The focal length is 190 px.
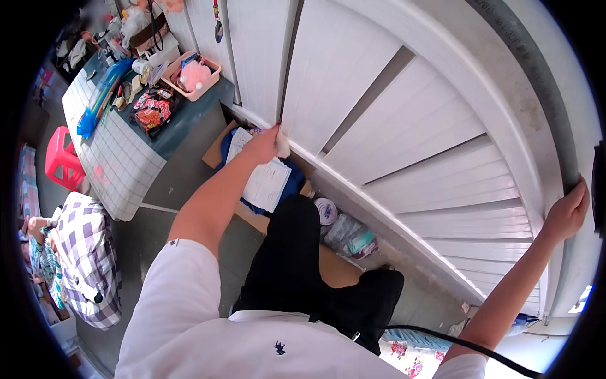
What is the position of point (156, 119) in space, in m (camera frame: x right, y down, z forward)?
(-0.380, -0.171, 0.337)

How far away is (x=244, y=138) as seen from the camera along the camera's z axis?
77.1 cm

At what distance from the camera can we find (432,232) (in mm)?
572

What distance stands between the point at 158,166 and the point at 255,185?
42.9 cm

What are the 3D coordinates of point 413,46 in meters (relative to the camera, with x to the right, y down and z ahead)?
(0.106, -0.150, 0.141)

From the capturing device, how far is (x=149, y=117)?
32.4 centimetres

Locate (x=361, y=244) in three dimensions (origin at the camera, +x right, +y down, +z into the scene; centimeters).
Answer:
(27.8, 30.6, 102.6)

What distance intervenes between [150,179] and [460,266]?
3.923 feet

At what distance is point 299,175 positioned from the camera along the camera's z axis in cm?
89.2

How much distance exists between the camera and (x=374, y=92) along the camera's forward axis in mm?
262

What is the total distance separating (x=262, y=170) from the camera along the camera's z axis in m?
0.77

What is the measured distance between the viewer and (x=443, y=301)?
124.8 cm

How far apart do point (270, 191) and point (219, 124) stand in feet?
1.15

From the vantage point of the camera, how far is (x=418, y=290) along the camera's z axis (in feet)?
4.04

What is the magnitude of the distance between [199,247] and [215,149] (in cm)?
62.1

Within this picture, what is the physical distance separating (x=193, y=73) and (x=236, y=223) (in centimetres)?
76.7

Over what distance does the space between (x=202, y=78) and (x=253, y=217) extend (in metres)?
0.69

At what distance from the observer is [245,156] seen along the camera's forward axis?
0.44 m

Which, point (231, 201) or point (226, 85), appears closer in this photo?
point (231, 201)
